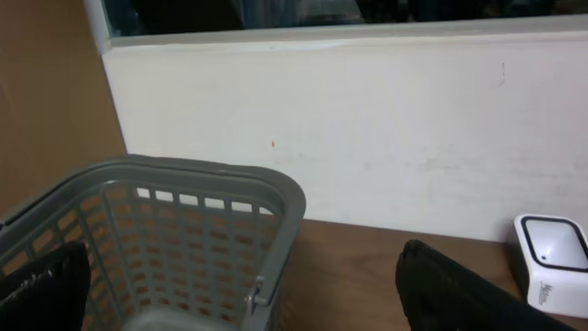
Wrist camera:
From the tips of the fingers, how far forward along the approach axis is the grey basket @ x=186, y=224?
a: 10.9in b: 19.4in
a
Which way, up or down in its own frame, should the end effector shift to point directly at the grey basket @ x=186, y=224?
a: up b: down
b
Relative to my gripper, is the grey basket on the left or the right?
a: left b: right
a
